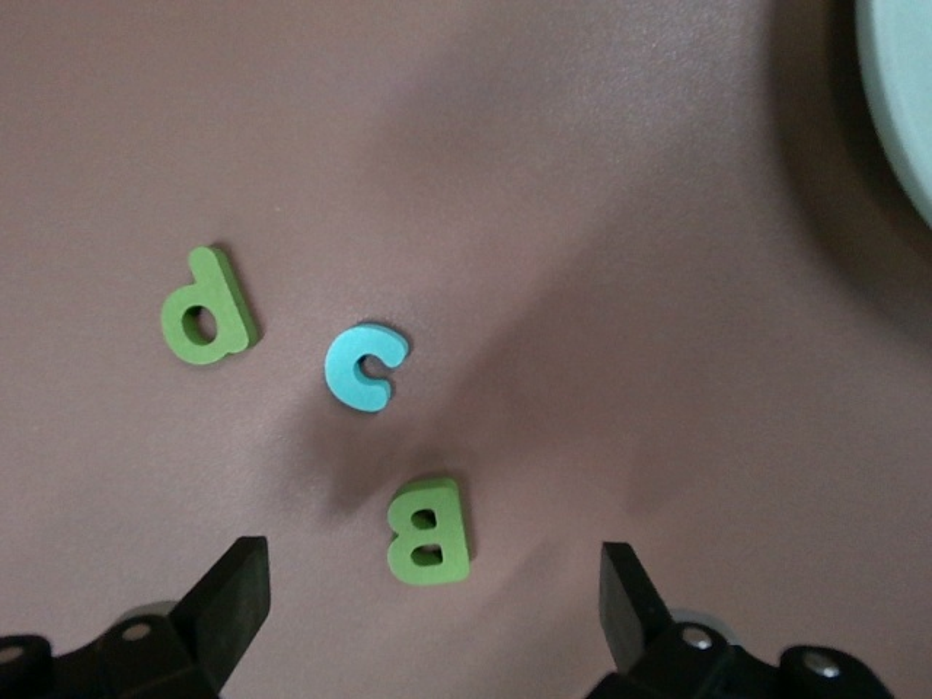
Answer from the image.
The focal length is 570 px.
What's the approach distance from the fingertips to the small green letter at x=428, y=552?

15 mm.

